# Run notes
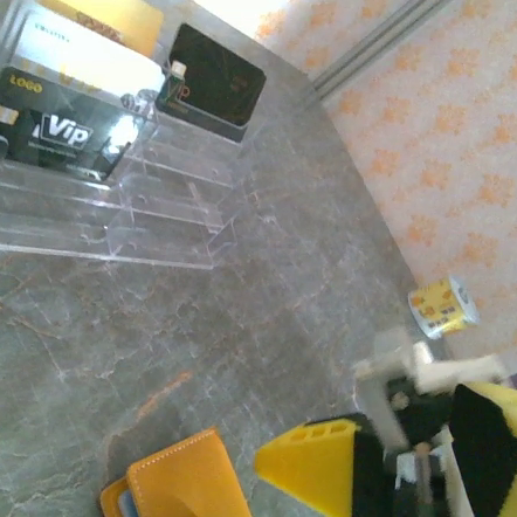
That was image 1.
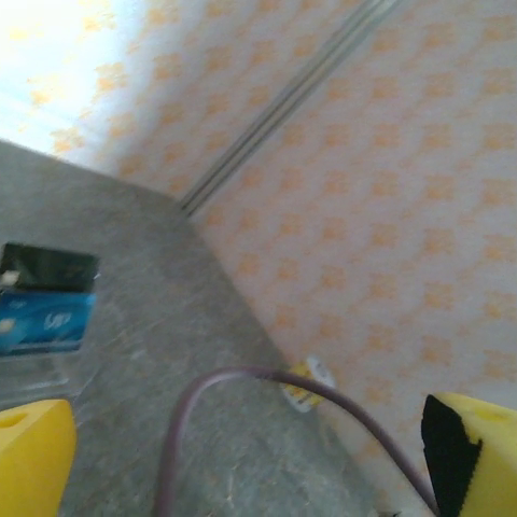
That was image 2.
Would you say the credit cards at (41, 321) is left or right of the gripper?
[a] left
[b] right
[a] left

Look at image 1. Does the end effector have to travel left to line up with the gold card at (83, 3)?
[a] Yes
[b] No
[a] Yes

